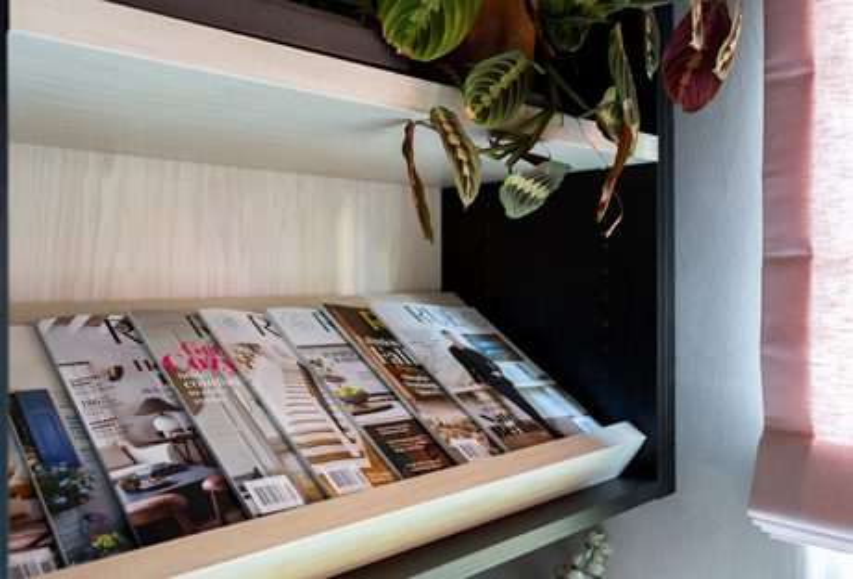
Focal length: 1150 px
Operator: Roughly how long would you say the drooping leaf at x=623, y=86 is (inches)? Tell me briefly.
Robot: Maybe 5.1 inches.
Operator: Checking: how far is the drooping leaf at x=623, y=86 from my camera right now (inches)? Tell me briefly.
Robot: 47.2 inches, roughly.
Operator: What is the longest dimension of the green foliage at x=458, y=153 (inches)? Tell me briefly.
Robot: Roughly 3.7 inches at its longest.
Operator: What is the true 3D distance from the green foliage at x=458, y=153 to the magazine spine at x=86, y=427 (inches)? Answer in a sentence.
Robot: It comes to 16.9 inches.
